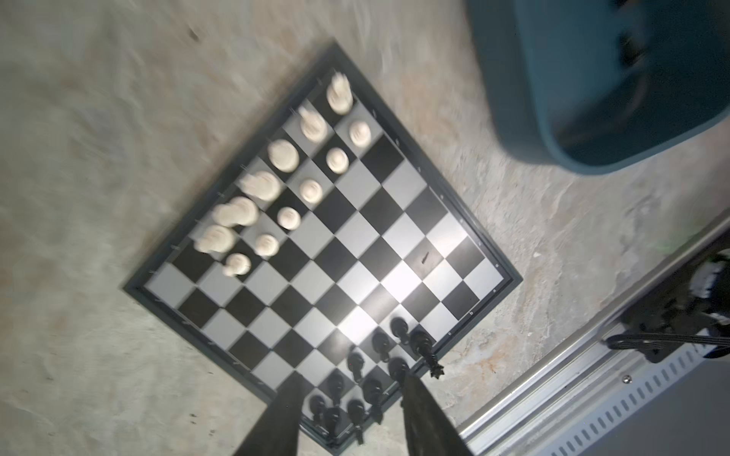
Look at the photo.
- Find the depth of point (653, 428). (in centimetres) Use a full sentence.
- From where the picture was taken, point (653, 428) is about 31.3 cm away.
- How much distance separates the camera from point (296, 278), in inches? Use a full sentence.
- Point (296, 278) lies at roughly 8.6 in from the camera.
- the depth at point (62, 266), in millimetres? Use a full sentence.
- The range from the camera to point (62, 266) is 221 mm.
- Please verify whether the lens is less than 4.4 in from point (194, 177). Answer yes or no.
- No.
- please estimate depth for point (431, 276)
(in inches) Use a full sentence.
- Point (431, 276) lies at roughly 9.1 in from the camera.
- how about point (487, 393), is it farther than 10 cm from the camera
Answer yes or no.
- Yes.
